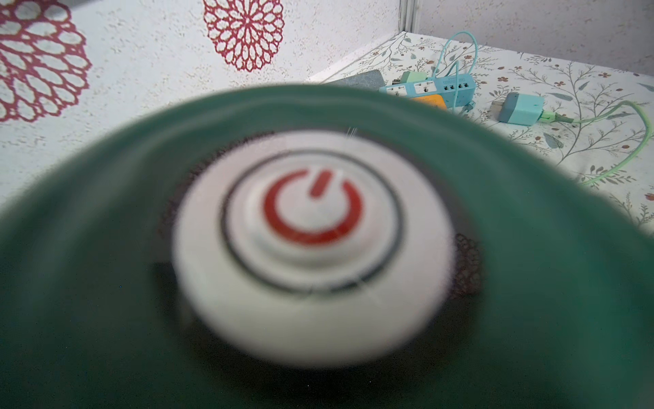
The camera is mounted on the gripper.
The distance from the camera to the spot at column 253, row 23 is 17.7 inches.
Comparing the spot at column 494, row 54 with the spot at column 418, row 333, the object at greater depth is the spot at column 494, row 54.
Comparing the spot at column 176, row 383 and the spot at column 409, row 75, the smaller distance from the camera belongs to the spot at column 176, row 383.
